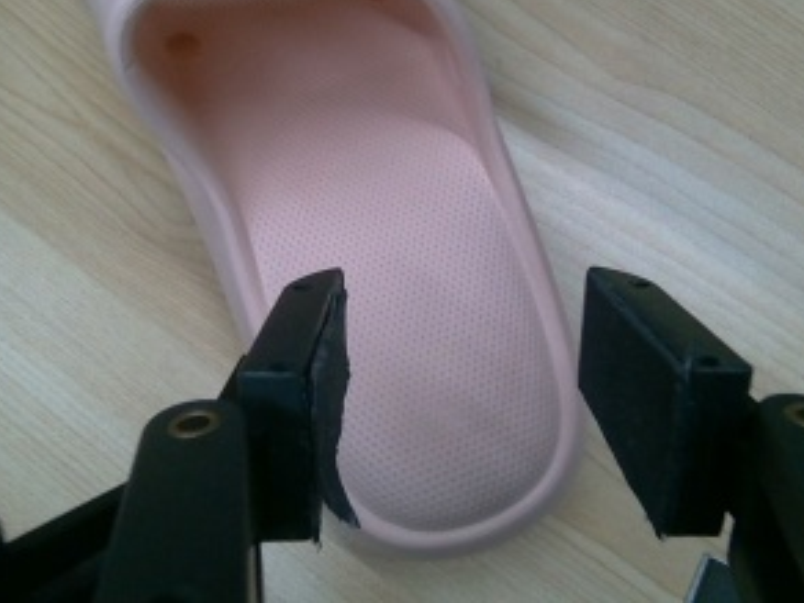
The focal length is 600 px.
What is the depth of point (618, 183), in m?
0.201
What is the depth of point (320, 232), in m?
0.166
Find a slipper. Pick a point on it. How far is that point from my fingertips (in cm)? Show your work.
Where the fingertips would meet: pixel (462, 307), depth ≈ 11.2 cm
Slipper: pixel (295, 64), depth ≈ 18.7 cm
Ahead = object depth - fingertip depth = 18.7 - 11.2 = 7.5 cm
Right of the fingertips ≈ -4.6 cm
Down from the fingertips ≈ -7.2 cm
Distance = sqrt(ahead^2 + right^2 + down^2) = sqrt(7.5^2 + (-4.6)^2 + (-7.2)^2) = 11.4 cm
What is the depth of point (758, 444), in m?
0.067
